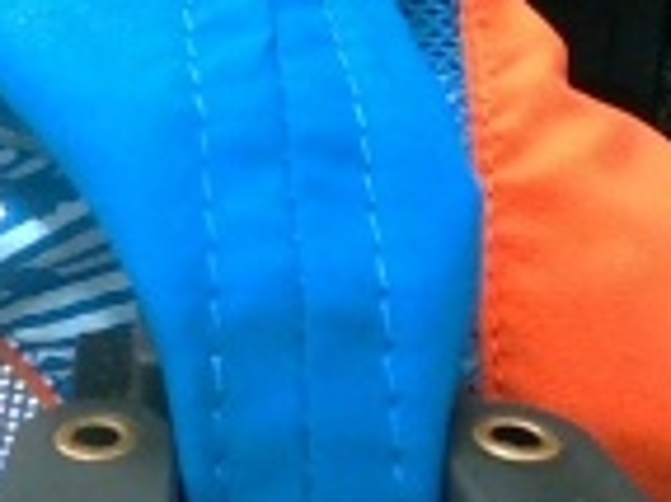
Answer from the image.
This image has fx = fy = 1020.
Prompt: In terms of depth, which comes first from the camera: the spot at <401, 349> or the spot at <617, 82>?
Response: That would be the spot at <401, 349>.

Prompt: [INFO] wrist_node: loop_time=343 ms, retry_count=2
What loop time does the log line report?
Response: The log line reports a loop time of 343 ms.

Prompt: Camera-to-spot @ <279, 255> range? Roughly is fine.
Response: Maybe 8cm.

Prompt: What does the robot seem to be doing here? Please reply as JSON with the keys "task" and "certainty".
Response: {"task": "reaching for or handling fabric items", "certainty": "low"}

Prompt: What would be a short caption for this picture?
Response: Gripper fingers close to colourful stitched fabric

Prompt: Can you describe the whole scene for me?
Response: This is a close, slightly blurry view of colourful fabric, with a bright blue piece with rows of pale stitching in the middle and orange fabric on the right. Patterned material shows on the left, and the upper right corner is dark. Two dark grey gripper fingers with brass-coloured rings come in from the bottom corners.

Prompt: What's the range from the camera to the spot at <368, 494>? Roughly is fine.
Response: Close to 8cm.

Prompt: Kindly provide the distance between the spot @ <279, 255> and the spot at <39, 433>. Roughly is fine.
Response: Close to 2cm.

